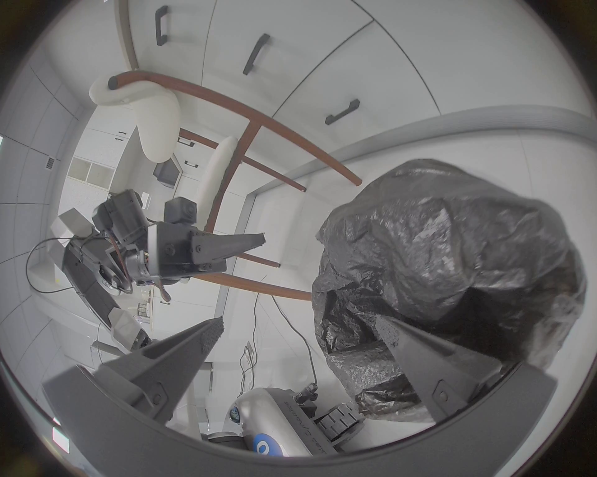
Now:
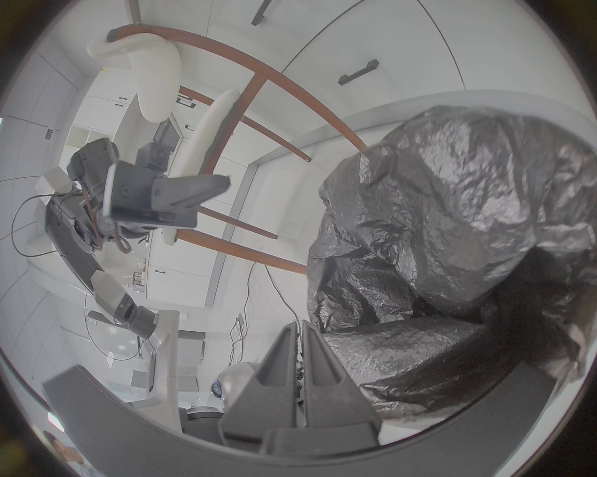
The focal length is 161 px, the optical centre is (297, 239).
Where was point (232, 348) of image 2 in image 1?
[243, 377]
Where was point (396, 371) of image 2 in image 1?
[389, 377]
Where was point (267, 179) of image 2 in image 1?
[265, 209]
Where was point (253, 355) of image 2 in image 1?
[265, 381]
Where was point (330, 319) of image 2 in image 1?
[334, 342]
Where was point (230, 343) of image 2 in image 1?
[240, 372]
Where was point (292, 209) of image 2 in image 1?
[292, 238]
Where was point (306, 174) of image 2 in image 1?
[303, 203]
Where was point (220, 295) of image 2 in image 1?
[226, 324]
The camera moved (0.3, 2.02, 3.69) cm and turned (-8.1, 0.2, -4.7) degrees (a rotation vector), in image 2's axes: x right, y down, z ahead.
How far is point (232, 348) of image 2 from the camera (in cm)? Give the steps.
Match in image 1: (243, 377)
Lens distortion: too large to triangulate
Depth: about 89.1 cm
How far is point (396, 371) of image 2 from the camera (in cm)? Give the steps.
Match in image 1: (389, 377)
Lens distortion: too large to triangulate
Depth: about 7.7 cm
